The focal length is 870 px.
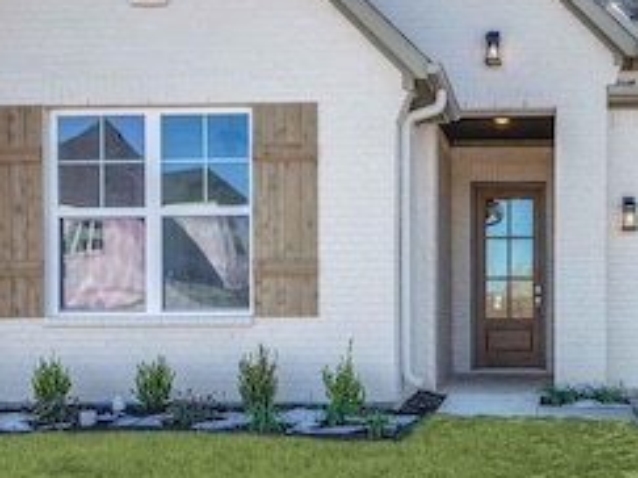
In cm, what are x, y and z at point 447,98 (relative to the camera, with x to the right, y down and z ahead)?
(131, -142, 873)

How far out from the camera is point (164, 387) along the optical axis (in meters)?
8.71

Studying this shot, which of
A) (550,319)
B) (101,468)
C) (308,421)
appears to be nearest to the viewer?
(101,468)

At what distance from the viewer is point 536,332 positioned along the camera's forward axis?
11293 millimetres

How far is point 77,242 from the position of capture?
9.24 m

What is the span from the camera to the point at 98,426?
817 centimetres

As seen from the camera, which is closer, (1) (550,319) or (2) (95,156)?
(2) (95,156)

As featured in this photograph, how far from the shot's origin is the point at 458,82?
31.0ft

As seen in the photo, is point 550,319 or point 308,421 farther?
point 550,319

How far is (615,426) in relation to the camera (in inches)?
292

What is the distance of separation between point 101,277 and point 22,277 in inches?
27.5

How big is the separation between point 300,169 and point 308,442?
2661mm

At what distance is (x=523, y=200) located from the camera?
37.1 ft

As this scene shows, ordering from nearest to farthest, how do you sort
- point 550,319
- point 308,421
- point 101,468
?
point 101,468 < point 308,421 < point 550,319

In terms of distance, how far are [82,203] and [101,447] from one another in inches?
110

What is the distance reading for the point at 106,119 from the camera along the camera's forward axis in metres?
9.14

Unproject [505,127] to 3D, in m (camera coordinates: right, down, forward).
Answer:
(2.27, -1.36, 10.37)

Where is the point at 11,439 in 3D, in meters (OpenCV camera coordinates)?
(-2.35, 1.60, 7.81)

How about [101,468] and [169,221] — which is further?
[169,221]

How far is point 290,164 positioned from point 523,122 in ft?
10.0

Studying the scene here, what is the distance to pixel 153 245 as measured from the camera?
897 cm

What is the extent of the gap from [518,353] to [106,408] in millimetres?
5186

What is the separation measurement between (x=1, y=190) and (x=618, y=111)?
246 inches
